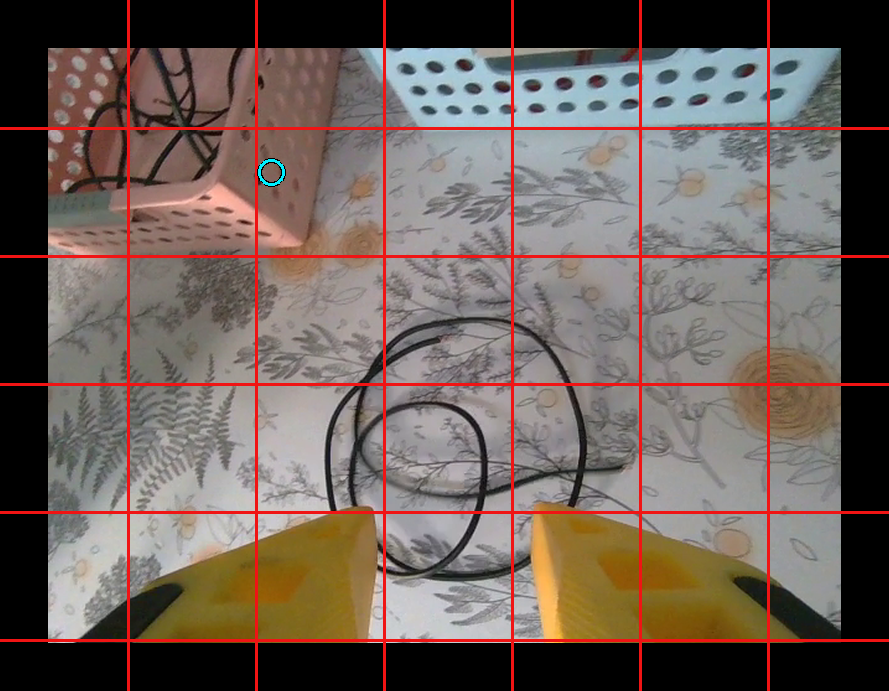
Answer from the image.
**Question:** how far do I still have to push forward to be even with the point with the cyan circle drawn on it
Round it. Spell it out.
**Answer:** eight inches

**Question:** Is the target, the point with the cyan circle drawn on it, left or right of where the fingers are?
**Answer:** left

